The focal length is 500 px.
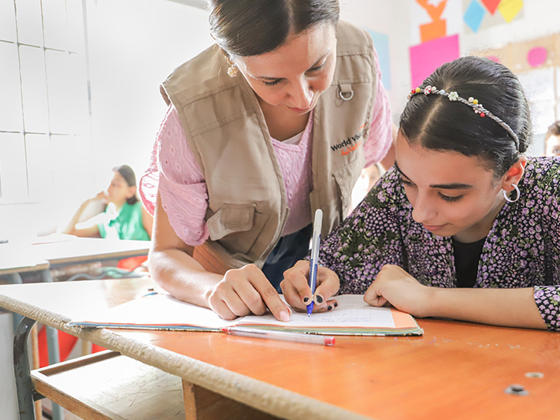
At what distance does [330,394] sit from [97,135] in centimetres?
258

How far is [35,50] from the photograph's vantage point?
8.16ft

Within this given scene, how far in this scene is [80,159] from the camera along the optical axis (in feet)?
8.79

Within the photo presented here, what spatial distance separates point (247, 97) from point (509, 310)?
26.9 inches

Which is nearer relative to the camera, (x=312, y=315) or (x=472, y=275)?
(x=312, y=315)

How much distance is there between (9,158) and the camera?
2.37 metres

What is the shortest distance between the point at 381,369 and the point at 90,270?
221 cm

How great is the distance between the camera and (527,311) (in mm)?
729

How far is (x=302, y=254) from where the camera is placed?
134 centimetres

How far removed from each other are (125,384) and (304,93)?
78 cm

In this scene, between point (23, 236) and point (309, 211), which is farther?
point (23, 236)

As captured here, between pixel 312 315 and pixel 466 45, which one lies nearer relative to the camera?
pixel 312 315

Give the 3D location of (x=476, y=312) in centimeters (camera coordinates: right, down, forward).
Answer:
(31, 16, 78)

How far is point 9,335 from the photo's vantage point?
2.19 meters

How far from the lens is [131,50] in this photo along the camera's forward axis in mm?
2877

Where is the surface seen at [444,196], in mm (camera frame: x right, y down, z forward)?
(298, -24, 891)

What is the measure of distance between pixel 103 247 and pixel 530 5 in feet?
10.5

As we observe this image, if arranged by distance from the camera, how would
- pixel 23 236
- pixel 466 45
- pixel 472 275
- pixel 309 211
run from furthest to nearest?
pixel 466 45
pixel 23 236
pixel 309 211
pixel 472 275

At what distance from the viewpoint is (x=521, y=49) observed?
3.49 m

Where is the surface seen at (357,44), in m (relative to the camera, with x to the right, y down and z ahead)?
(0.19, -0.41, 1.22)

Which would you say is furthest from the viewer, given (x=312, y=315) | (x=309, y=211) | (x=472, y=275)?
(x=309, y=211)

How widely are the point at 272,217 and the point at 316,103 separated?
0.28 metres

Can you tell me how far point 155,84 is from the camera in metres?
2.98
